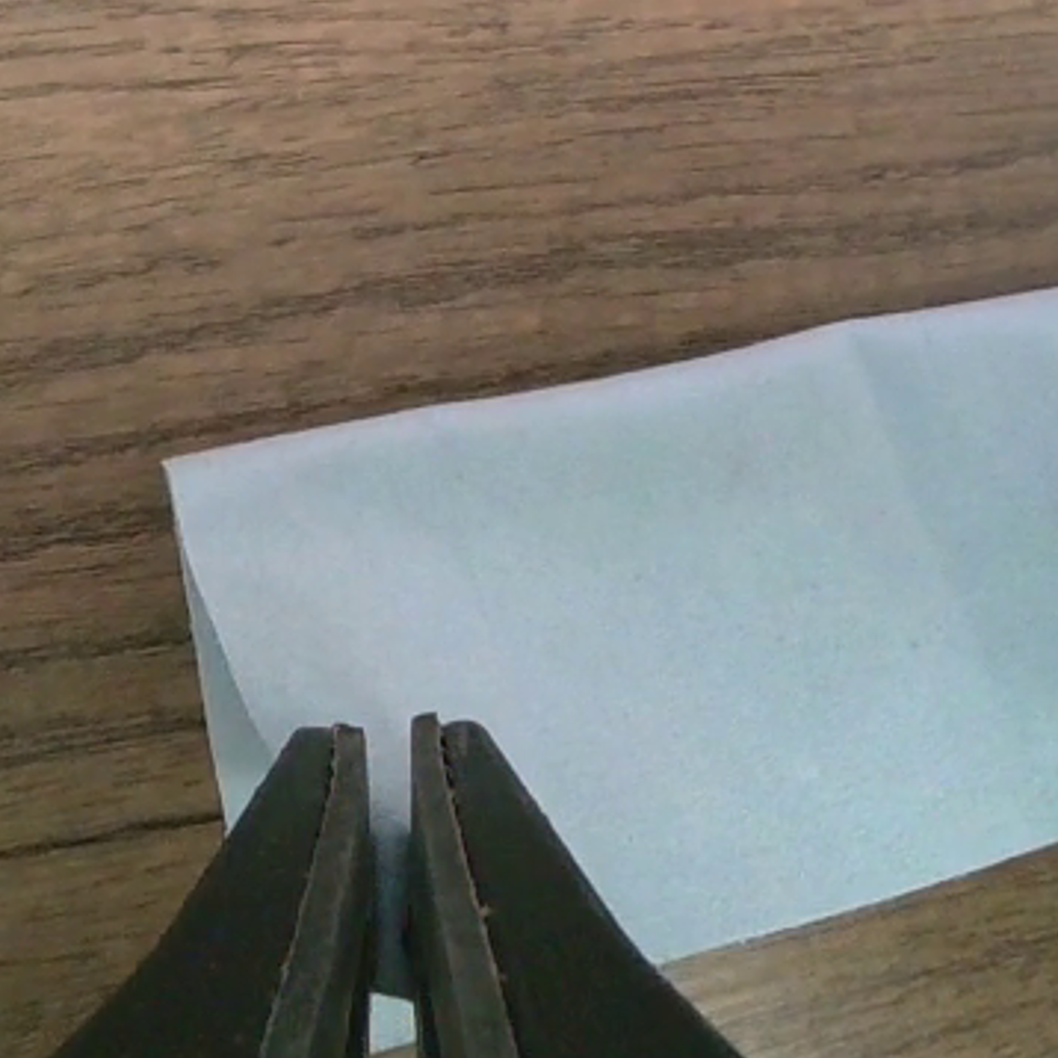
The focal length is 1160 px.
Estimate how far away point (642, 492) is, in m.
0.140
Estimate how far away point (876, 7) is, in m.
0.170
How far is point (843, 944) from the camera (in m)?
0.134
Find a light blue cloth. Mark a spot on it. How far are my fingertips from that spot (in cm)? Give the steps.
Where the fingertips would meet: pixel (391, 792), depth ≈ 9.5 cm
Light blue cloth: pixel (834, 619), depth ≈ 14.0 cm
Forward = object depth - fingertip depth = 14.0 - 9.5 = 4.5 cm
Right of the fingertips ≈ 5.4 cm
Down from the fingertips ≈ -0.5 cm
Distance = √(forward² + right² + down²) = √(4.5² + 5.4² + (-0.5)²) = 7.0 cm
